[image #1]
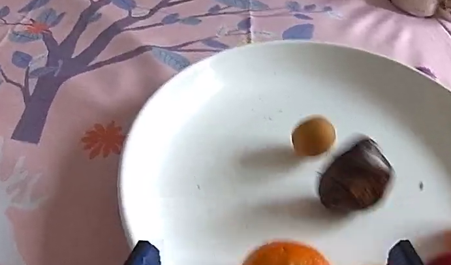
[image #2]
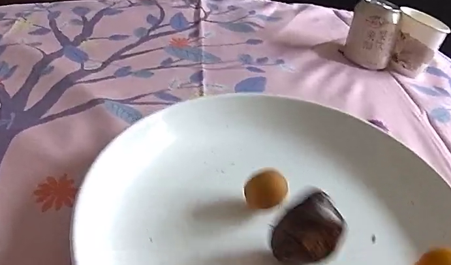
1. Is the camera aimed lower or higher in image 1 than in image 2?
lower
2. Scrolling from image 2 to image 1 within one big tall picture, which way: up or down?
down
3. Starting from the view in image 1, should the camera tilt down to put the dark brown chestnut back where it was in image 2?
no
